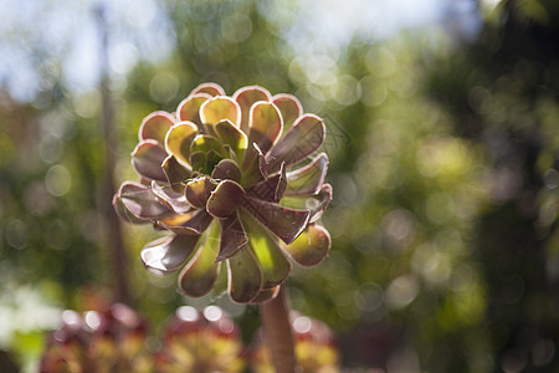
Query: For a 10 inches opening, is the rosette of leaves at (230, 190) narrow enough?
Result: yes
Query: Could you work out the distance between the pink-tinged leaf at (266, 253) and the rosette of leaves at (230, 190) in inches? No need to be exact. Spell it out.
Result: two inches
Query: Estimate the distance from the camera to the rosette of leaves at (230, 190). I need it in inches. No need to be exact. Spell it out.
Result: twenty-four inches
